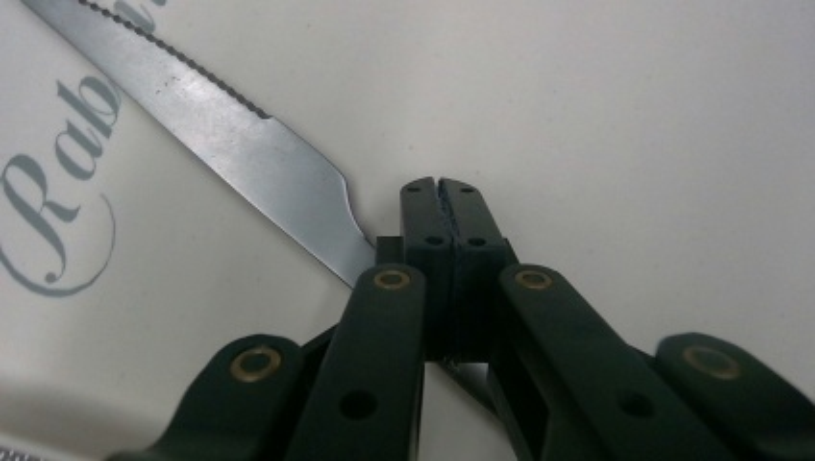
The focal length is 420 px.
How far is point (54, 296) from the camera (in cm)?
10.5
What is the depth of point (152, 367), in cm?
10.6
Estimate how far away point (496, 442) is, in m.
0.103
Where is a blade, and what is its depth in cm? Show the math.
Location: (262, 158)
Opposite edges: (187, 144), (233, 90)
Span in pixels = √((233 − 187)² + (144 − 90)²) = 71 px
True span ≈ 1.9 cm
Distance = focal length × true span ÷ span in pixels = 420 × 1.9 ÷ 71 = 11.2 cm
